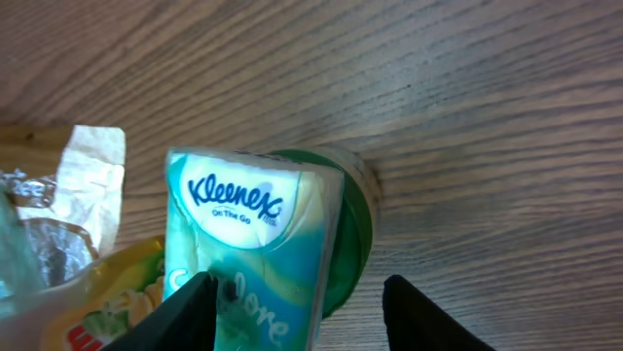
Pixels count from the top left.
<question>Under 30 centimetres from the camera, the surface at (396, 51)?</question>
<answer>yes</answer>
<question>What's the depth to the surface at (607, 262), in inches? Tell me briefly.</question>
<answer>Seen from the camera, the surface at (607, 262) lies at a depth of 6.2 inches.</answer>
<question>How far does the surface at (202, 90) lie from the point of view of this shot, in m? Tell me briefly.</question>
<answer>The z-distance from the camera to the surface at (202, 90) is 0.212 metres.</answer>
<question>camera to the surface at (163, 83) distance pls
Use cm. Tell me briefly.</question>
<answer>The surface at (163, 83) appears at a camera distance of 22.0 centimetres.</answer>
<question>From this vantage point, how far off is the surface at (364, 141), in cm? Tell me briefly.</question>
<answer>In camera coordinates, the surface at (364, 141) has a depth of 18.5 centimetres.</answer>
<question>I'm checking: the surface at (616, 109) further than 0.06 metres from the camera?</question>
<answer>yes</answer>
